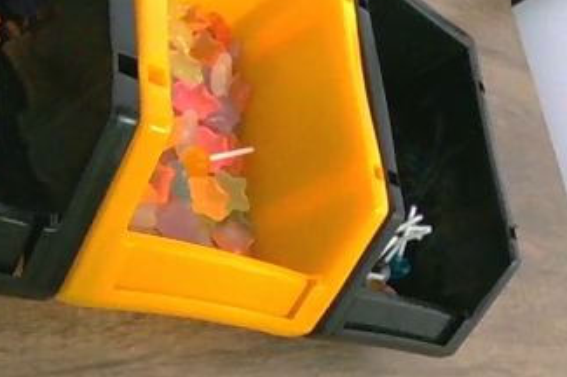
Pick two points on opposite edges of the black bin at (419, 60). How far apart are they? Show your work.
Physical size ≈ 18.3 cm
Opposite edges: (412, 350), (440, 16)
Size in pixels = √((440 − 412)² + (350 − 16)²) = 335 px
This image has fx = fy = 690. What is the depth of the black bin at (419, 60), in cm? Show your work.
Depth = focal length × physical size / size in pixels = 690 × 18.3 / 335 = 37.7 cm
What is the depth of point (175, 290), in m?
0.245
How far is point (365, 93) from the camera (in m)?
0.293
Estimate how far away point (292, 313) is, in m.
0.287
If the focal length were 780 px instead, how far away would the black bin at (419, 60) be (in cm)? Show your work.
Depth = focal length × physical size / size in pixels = 780 × 18.3 / 335 = 42.6 cm
